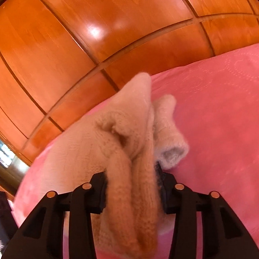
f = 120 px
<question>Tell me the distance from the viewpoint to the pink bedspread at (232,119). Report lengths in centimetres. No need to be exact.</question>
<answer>10 cm</answer>
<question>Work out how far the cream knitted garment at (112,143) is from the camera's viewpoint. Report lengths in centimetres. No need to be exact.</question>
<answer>10 cm</answer>
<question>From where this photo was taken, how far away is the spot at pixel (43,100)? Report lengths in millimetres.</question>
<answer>460 mm</answer>
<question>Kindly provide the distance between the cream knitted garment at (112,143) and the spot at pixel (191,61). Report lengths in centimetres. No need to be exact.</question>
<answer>39 cm</answer>
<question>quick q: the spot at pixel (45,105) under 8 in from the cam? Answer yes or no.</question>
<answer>no</answer>
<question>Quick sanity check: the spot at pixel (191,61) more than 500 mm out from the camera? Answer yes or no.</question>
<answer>no</answer>
